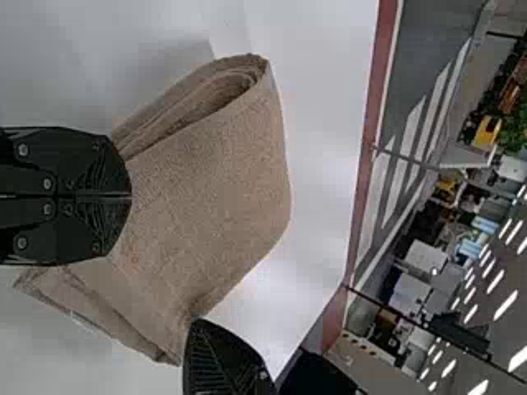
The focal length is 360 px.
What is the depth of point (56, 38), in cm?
17.3
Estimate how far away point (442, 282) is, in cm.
833.8
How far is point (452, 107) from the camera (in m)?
6.102
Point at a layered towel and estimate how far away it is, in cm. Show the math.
Pixel: (200, 144)
Endpoints: (102, 330), (270, 70)
Apparent size = √((270 − 102)² + (330 − 70)²) = 310 px
True size ≈ 21.1 cm
Depth = focal length × true size ÷ apparent size = 360 × 21.1 ÷ 310 = 24.5 cm
